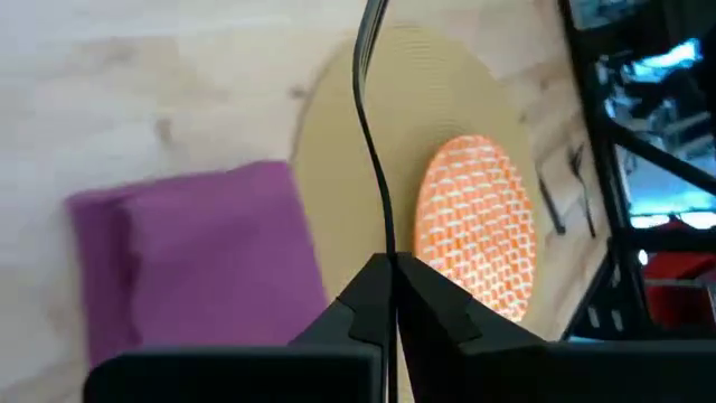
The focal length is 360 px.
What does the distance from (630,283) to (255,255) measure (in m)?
0.77

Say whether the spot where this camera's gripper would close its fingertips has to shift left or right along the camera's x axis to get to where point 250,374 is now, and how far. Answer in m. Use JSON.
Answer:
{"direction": "left", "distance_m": 0.021}

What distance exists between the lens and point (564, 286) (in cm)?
51.3

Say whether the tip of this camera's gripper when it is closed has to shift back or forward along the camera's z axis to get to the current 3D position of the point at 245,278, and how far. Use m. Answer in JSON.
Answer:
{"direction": "forward", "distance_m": 0.086}

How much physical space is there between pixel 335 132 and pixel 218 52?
0.09m

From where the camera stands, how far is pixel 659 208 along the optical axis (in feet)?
2.15

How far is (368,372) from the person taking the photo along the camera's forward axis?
3.4cm

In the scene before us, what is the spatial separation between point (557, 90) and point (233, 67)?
515mm

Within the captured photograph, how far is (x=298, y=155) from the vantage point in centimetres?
24.3

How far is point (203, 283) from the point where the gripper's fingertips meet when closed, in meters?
0.11

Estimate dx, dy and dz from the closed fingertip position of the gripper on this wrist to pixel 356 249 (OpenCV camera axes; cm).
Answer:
(-1.4, 1.3, 15.9)

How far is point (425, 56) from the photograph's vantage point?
1.119 ft

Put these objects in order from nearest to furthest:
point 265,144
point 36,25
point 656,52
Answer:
1. point 36,25
2. point 265,144
3. point 656,52

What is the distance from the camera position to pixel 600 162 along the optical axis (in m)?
0.66

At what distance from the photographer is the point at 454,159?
0.34m

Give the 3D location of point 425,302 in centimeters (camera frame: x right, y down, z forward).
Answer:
(1.3, 1.9, 7.1)

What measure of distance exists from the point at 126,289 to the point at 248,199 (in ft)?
0.24

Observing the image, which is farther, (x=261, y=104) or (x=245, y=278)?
(x=261, y=104)

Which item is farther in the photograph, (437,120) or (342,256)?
(437,120)

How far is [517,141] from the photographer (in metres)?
0.45

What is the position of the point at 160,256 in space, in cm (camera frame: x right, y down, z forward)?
(-9.2, 2.3, 16.4)

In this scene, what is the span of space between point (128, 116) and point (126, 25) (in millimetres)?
48

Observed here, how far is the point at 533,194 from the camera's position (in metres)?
0.47

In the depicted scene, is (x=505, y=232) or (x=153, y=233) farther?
(x=505, y=232)

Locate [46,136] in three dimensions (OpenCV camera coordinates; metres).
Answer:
(-0.142, -0.031, 0.161)

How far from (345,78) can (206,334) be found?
19.8 cm

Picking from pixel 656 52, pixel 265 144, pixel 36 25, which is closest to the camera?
pixel 36 25
